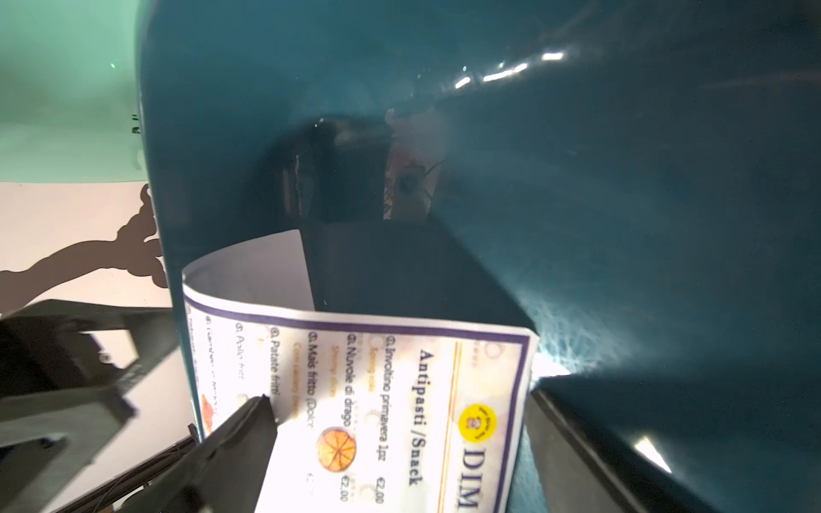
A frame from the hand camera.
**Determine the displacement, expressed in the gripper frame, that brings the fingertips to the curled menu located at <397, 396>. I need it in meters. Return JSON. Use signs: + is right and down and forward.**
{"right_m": -0.001, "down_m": -0.008, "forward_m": -0.001}

